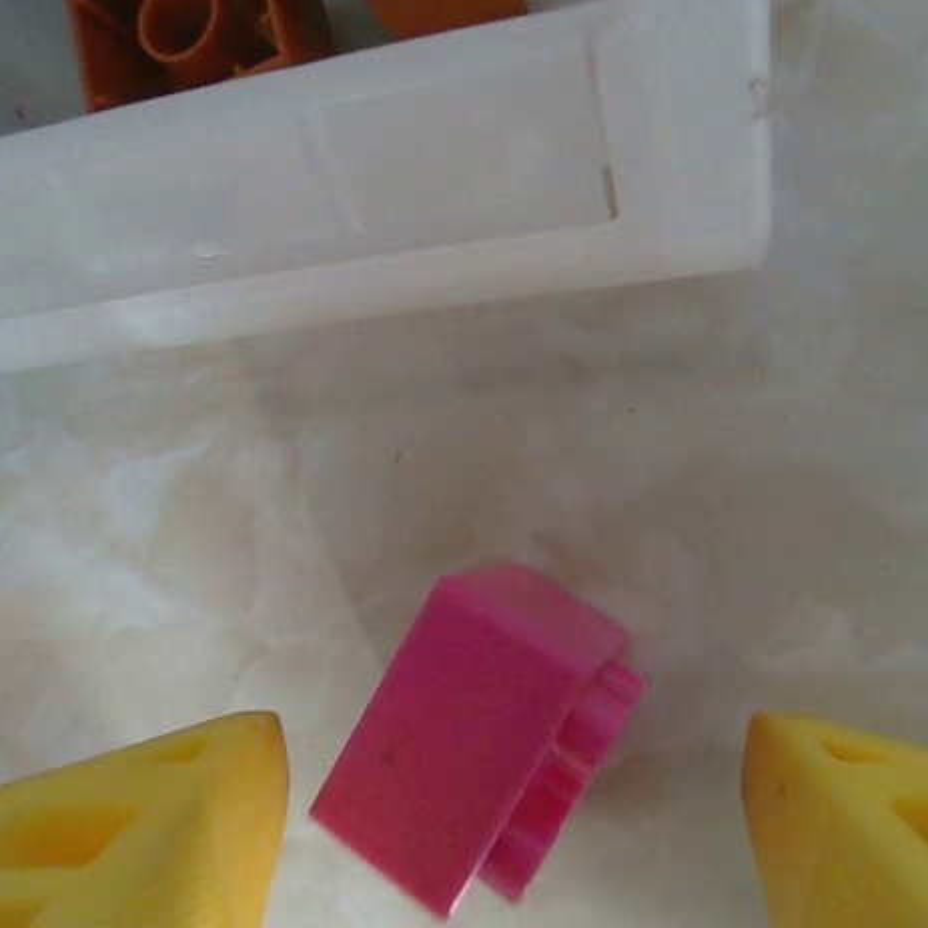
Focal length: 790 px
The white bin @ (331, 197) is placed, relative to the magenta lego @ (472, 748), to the left in this shot.
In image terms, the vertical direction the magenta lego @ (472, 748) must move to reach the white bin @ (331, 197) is up.
